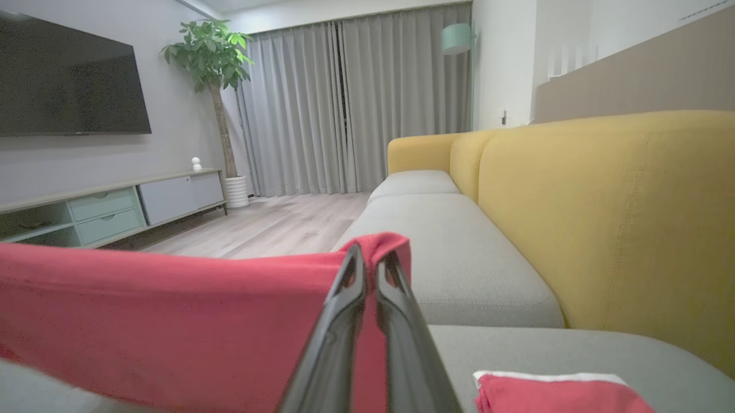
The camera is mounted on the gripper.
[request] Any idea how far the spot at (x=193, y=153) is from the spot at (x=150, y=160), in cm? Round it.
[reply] 52 cm
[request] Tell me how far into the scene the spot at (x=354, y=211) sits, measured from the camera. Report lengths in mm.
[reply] 2762 mm
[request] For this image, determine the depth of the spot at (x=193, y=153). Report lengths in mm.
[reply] 2967 mm
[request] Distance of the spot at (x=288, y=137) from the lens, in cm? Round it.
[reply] 375 cm
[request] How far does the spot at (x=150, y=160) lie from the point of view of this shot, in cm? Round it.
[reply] 249 cm
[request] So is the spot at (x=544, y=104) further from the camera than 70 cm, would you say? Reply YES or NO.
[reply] YES
